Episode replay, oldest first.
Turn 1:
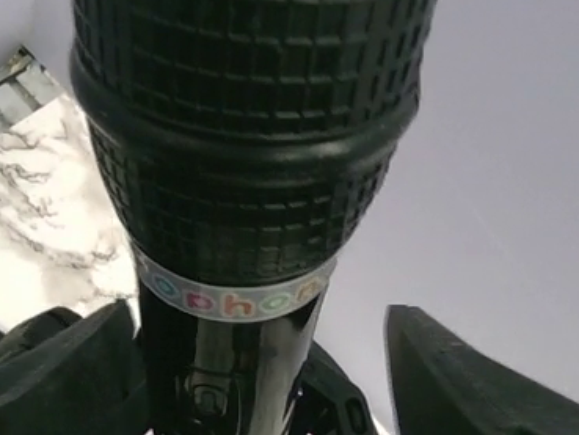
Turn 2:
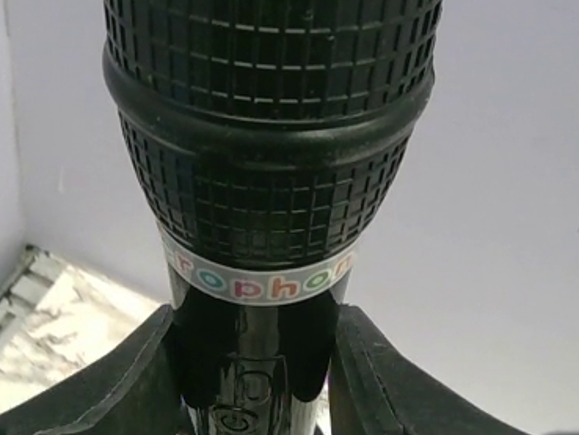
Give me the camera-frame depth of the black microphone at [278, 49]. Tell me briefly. Close to 73 millimeters.
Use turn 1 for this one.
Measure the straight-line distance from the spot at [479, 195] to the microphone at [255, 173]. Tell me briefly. Around 311 millimeters.
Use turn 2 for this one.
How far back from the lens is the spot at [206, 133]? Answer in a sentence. That's 80 millimeters.
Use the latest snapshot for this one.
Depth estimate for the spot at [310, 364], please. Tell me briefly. 125 millimeters, roughly.
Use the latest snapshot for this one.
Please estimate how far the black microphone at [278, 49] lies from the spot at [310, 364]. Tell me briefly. ~72 millimeters
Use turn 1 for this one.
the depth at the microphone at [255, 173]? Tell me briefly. 72 millimeters, roughly.
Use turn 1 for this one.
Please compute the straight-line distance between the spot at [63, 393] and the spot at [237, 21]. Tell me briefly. Looks like 71 millimeters.
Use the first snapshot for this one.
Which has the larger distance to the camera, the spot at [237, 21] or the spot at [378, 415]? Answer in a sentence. The spot at [378, 415] is the more distant one.
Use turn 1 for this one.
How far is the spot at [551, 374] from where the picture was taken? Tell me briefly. Looks like 417 millimeters.
